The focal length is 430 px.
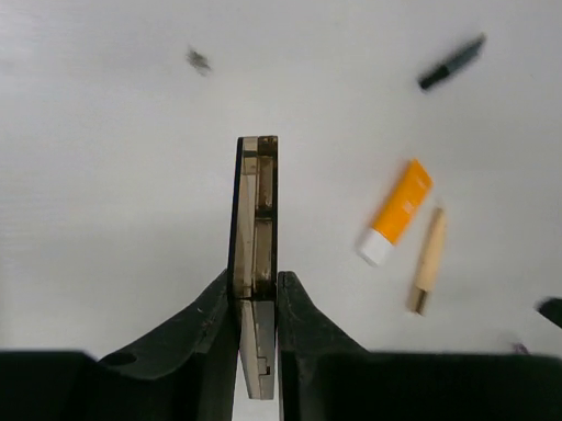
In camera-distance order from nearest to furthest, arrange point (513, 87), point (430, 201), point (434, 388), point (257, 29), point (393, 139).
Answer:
point (434, 388) < point (257, 29) < point (393, 139) < point (430, 201) < point (513, 87)

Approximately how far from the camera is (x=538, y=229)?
62.6 centimetres

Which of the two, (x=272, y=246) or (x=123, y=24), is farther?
(x=123, y=24)

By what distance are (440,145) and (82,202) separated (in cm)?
37.9

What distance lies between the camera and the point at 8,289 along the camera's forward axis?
290mm

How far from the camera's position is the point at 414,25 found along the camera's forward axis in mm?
446

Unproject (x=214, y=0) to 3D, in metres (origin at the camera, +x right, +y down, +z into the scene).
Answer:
(-0.052, -0.163, 0.338)

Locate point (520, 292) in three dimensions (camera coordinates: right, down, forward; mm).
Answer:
(352, 120, 626)

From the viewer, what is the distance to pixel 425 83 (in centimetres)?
46.2

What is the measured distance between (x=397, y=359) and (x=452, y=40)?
517 mm

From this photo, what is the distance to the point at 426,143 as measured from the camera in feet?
1.57

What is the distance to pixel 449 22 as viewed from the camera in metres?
0.47

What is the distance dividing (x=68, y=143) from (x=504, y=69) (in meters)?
0.50

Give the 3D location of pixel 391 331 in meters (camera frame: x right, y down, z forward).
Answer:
(0.128, 0.142, 0.496)

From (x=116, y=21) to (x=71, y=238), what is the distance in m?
0.16

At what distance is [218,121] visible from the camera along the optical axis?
0.35 meters

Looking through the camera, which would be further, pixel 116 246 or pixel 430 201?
pixel 430 201

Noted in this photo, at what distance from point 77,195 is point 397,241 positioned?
0.33 m

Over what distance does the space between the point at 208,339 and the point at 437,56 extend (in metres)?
0.47

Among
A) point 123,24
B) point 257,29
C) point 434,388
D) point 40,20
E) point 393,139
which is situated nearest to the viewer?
point 434,388

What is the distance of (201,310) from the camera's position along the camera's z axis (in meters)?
0.10

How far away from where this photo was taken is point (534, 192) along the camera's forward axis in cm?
60.4
